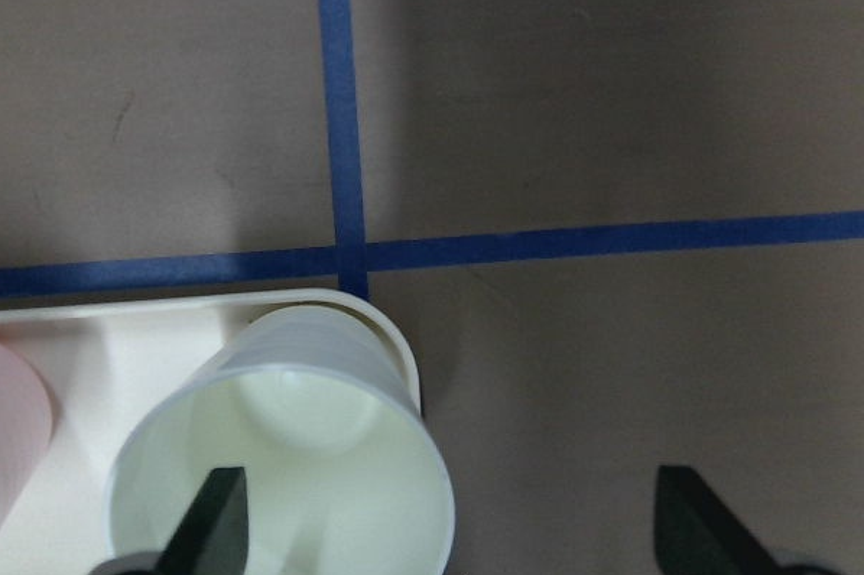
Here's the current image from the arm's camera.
How far would my fingertips travel in a straight line to get to the cup at pixel 304,402? A rough figure will do. Answer in a sentence. -> The cup at pixel 304,402 sits 9 cm from the gripper's fingertips.
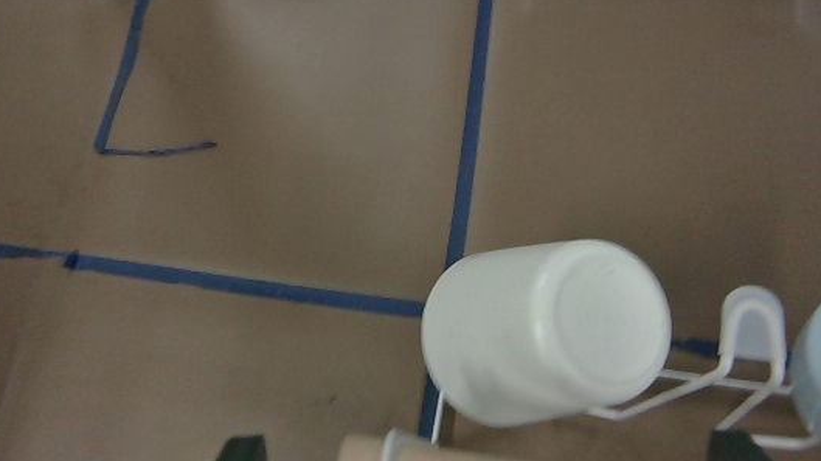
How far would my fingertips travel in a straight line to get to the cup at pixel 548,329? A rough figure will do. Answer in a sentence. -> The cup at pixel 548,329 sits 9 cm from the gripper's fingertips.
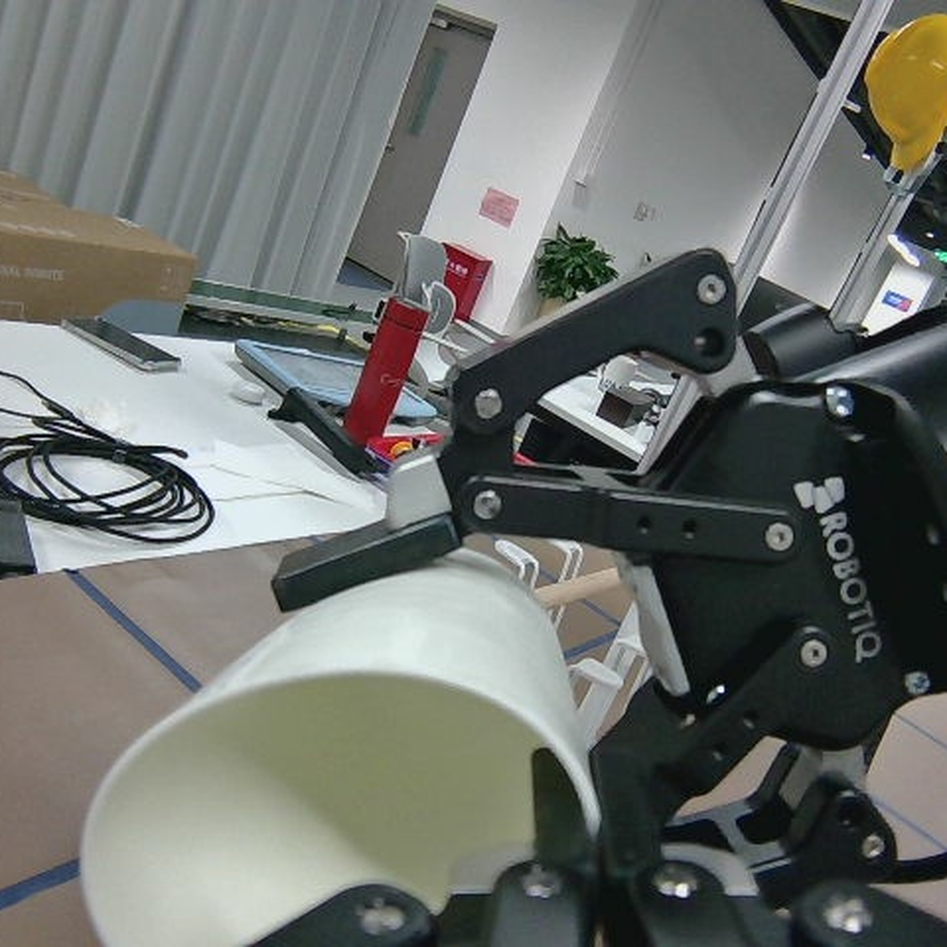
How far would my fingertips travel in a straight line to get to the cup at pixel 358,750? A rough figure will do. Answer in a sentence. -> The cup at pixel 358,750 sits 6 cm from the gripper's fingertips.
